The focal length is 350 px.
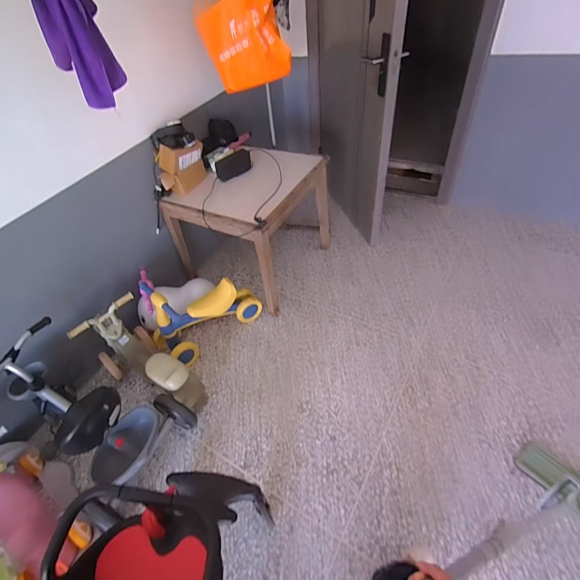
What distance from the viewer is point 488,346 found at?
170.1 centimetres

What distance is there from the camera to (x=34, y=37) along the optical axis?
47.02 inches

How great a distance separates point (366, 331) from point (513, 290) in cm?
78.2

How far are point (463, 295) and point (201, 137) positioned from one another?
5.342 feet

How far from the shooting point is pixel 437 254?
84.83 inches

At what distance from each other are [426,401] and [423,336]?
33.8 centimetres

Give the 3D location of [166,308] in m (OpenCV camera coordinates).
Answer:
(-0.537, 0.081, 1.462)

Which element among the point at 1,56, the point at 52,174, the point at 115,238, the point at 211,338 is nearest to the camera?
the point at 1,56

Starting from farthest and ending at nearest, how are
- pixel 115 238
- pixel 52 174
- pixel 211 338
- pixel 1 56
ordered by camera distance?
pixel 211 338 → pixel 115 238 → pixel 52 174 → pixel 1 56

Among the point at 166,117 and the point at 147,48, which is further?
the point at 166,117

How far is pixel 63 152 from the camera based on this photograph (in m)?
1.39

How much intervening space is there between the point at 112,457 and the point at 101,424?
216mm

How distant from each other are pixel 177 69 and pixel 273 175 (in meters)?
0.70

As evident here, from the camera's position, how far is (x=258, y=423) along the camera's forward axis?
1.50m

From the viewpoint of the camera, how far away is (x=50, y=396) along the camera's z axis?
4.261 feet

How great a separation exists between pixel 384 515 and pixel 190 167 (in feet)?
5.48

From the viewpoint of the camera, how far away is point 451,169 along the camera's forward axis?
228.7 cm

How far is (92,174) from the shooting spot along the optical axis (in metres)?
1.52

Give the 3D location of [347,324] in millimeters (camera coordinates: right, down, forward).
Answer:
(281, 175, 1843)

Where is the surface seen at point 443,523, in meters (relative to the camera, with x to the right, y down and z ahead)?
(0.504, 0.783, 1.252)

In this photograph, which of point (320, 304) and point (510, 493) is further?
point (320, 304)

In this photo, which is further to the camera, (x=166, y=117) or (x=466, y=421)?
(x=166, y=117)

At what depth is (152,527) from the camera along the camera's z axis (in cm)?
83.7
